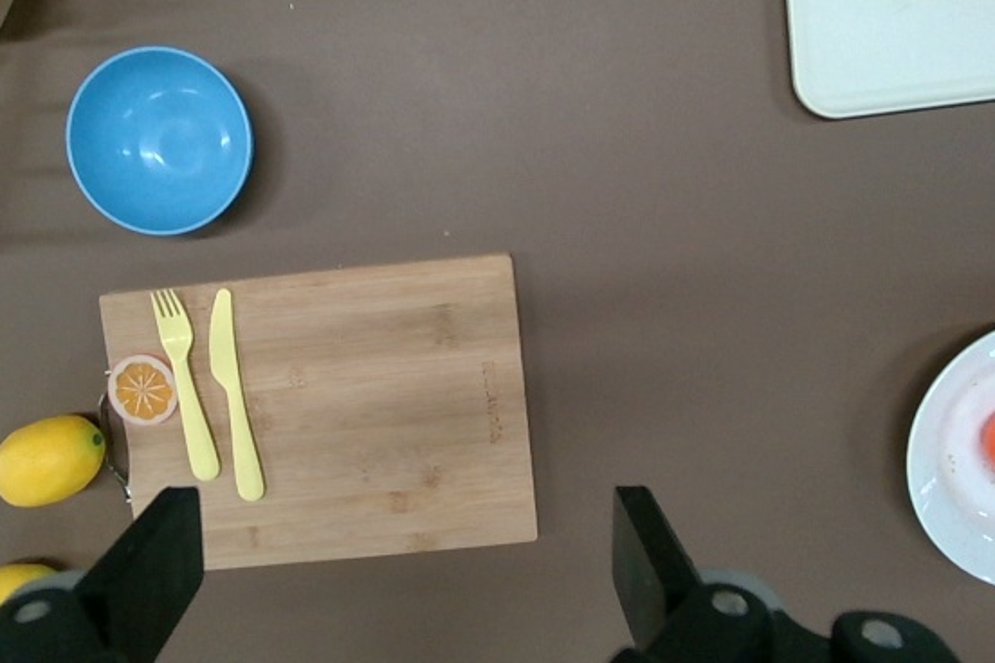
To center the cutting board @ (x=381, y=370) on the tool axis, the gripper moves 4.7 centimeters left and 7.7 centimeters down.
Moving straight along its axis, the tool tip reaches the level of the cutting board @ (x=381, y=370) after 38.6 centimeters.
